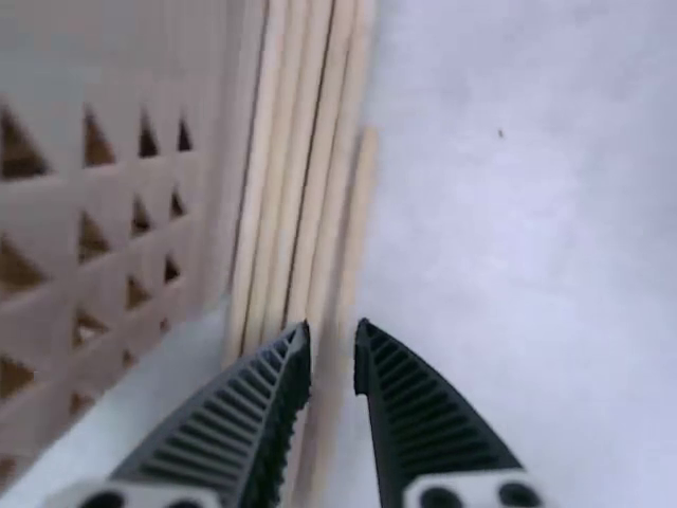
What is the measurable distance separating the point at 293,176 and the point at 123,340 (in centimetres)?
6.2

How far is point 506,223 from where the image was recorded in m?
0.137

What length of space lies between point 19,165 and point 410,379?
83 millimetres

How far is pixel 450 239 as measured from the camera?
14.0 centimetres

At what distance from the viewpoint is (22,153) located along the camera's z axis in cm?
6.6

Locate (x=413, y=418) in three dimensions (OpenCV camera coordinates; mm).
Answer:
(17, 33, 95)

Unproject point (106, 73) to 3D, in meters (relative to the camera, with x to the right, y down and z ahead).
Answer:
(-0.035, -0.028, 0.076)

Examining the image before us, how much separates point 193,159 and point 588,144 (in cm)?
10.3

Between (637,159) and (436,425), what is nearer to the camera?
(436,425)

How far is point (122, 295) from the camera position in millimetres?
100

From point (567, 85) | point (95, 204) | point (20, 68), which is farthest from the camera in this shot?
point (567, 85)

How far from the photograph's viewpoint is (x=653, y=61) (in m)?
0.122

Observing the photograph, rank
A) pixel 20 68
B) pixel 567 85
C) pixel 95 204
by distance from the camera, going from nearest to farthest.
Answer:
pixel 20 68
pixel 95 204
pixel 567 85

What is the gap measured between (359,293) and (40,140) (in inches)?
3.92

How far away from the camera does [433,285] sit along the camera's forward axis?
0.473 feet

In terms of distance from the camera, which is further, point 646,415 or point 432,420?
point 646,415

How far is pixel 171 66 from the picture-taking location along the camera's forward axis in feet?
0.314

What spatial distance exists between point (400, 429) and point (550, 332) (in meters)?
0.074

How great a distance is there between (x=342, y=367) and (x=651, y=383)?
0.093 meters

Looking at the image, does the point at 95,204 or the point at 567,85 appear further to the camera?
the point at 567,85

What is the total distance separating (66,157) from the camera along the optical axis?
0.072 m

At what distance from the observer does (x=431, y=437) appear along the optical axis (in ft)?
0.295

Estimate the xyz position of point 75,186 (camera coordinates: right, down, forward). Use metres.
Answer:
(-0.040, -0.010, 0.076)
